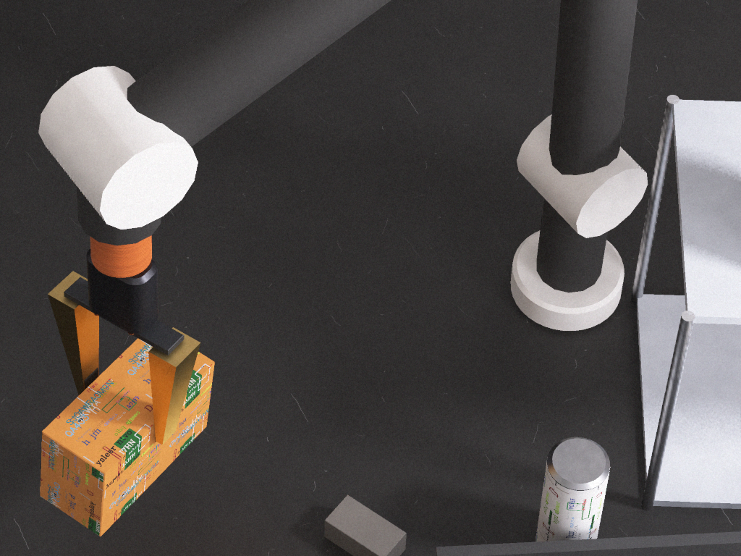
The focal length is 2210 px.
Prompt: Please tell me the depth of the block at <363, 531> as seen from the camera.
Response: About 1.93 meters

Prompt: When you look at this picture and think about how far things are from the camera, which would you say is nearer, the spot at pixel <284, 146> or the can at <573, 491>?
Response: The can at <573, 491>

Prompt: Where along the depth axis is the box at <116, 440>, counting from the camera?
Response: About 1.77 meters

